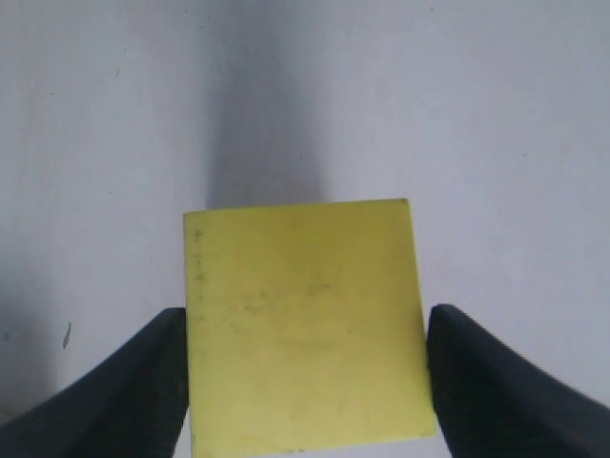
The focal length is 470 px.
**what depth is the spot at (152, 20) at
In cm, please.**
About 31.4 cm.

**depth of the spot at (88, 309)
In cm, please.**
About 27.0 cm from the camera.

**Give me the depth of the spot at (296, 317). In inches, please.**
I'd say 4.4 in.

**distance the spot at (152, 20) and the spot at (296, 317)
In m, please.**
I get 0.271 m.

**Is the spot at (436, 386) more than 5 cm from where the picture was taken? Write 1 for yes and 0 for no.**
1

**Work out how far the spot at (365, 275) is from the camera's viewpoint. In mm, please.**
It's about 116 mm away.

